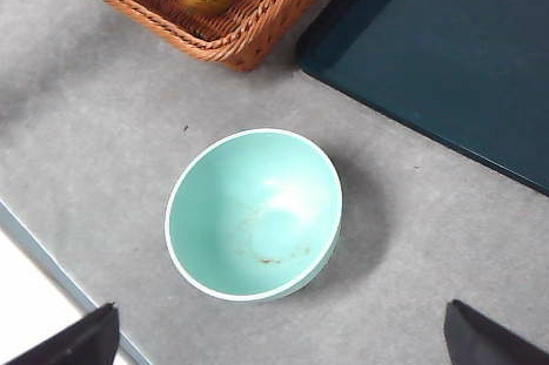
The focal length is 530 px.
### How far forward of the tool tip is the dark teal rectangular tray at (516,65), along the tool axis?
11 in

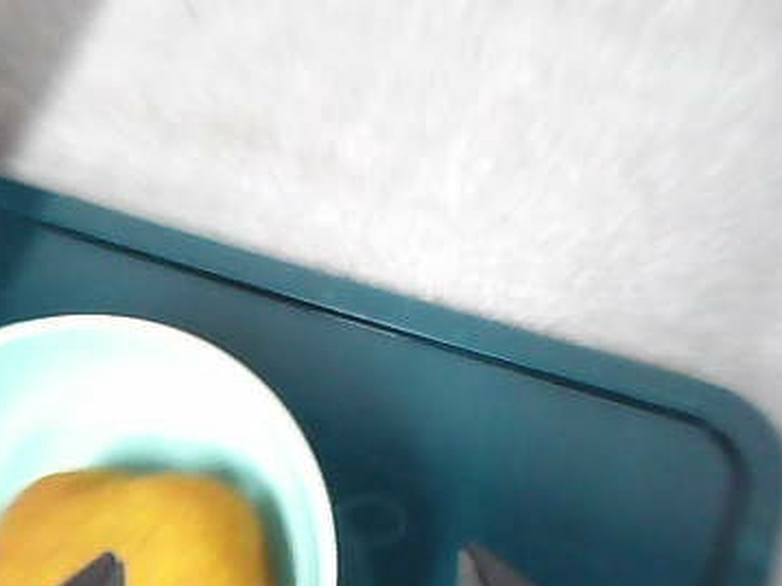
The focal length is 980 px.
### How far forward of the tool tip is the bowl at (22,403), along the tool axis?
5 in

